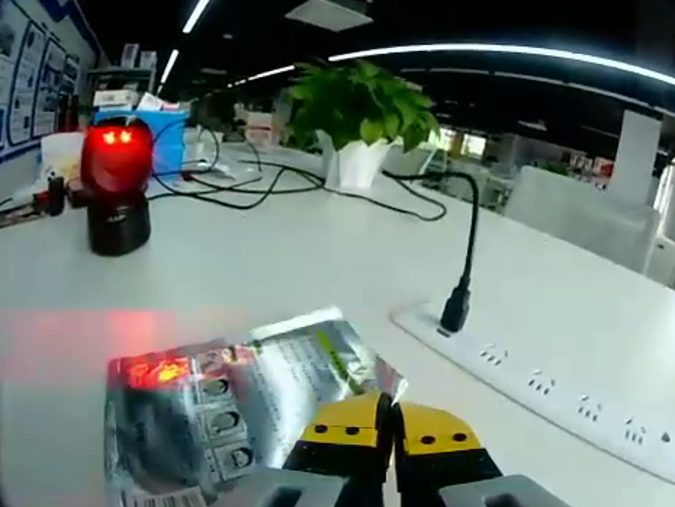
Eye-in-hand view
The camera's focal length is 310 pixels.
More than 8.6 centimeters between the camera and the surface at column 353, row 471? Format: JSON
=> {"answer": false}
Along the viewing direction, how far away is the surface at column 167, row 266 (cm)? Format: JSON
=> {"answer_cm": 26.3}
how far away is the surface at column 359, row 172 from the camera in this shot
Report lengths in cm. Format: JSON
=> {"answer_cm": 69.8}
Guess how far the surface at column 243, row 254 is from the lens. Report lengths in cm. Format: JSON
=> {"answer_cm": 30.9}
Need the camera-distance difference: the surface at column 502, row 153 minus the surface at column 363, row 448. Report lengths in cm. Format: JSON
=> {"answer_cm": 448.3}
